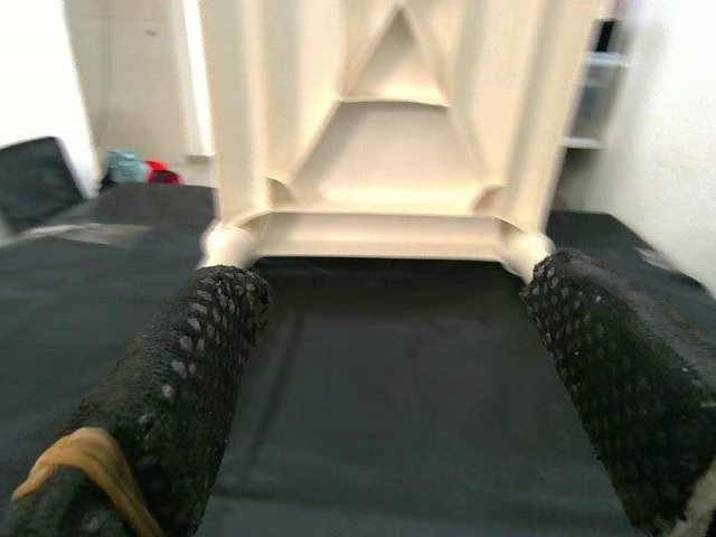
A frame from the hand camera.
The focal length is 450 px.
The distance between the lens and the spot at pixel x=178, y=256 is 50.7 cm.
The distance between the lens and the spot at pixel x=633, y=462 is 6.6 cm.
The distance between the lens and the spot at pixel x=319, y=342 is 38.0 cm.
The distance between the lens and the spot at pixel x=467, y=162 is 44.1 cm.
